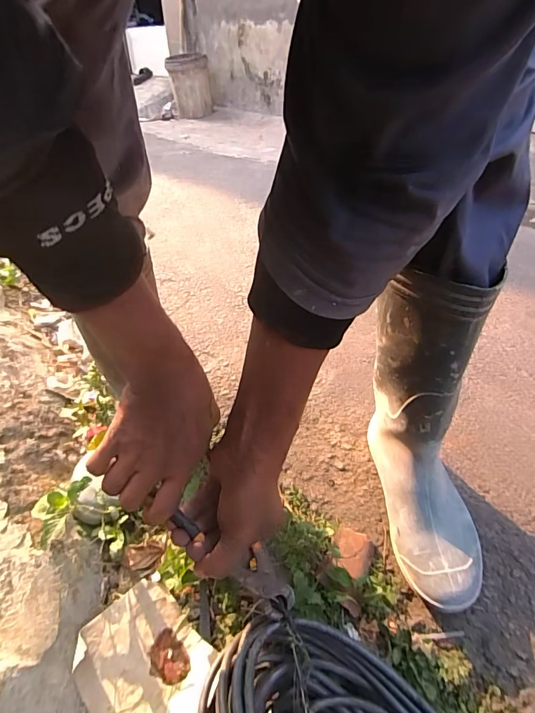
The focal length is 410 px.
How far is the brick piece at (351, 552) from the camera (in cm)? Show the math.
Endpoints: (353, 530), (353, 578)
Actual size ≈ 6.0 cm
Size in the image = 578 - 530 = 48 px
Depth = focal length × actual size / size in the image = 410 × 6.0 / 48 = 51.2 cm
